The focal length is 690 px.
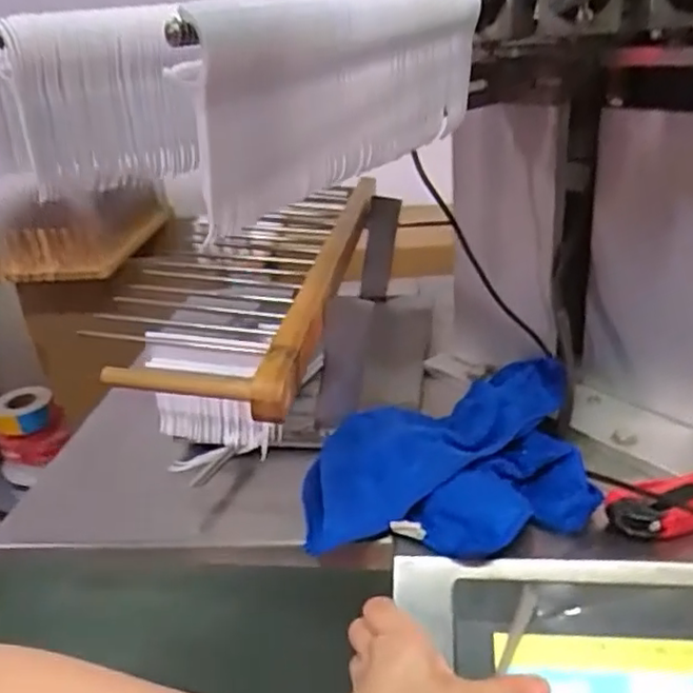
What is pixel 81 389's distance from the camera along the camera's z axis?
6.138 ft

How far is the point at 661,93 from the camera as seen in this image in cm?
46.4

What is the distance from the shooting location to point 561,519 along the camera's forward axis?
0.44m

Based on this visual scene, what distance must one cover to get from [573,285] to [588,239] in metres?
0.04

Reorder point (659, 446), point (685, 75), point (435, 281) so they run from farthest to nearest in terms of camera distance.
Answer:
1. point (435, 281)
2. point (659, 446)
3. point (685, 75)

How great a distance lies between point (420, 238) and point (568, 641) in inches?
44.89

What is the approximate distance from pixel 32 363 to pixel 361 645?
1725mm

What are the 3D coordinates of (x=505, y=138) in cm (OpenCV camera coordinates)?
(11.8, -15.5, 51.5)

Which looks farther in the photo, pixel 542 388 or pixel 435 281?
pixel 435 281

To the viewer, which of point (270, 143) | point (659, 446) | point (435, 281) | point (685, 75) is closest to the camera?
point (270, 143)

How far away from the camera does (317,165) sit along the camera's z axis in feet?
0.89

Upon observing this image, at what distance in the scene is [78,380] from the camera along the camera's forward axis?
6.058ft

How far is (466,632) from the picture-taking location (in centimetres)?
40.7

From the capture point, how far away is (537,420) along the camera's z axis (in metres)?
0.51

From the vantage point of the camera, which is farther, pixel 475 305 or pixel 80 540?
pixel 475 305

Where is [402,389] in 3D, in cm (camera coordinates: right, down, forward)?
(5.1, 3.9, 63.1)

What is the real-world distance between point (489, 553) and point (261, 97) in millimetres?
302

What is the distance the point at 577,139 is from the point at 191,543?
41.1cm

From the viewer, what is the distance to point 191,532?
0.48 meters

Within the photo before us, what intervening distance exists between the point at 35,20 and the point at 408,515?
0.34m

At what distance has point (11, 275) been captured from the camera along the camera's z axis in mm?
1507

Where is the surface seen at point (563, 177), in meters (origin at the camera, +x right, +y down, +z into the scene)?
(0.162, -0.126, 0.515)

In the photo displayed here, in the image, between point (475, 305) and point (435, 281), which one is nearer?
point (475, 305)
